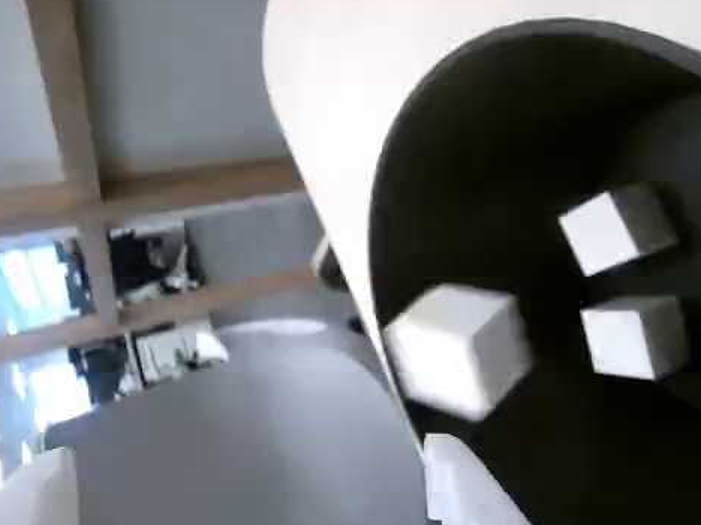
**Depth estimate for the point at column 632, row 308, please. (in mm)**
About 191mm from the camera.

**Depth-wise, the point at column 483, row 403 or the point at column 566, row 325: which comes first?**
The point at column 483, row 403, I think.

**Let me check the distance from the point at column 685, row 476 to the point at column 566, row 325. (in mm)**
About 63mm apart.

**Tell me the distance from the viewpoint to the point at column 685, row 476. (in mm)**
About 182mm.

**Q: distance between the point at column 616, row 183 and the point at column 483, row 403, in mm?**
About 95mm.

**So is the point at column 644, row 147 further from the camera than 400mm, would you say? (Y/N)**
N.

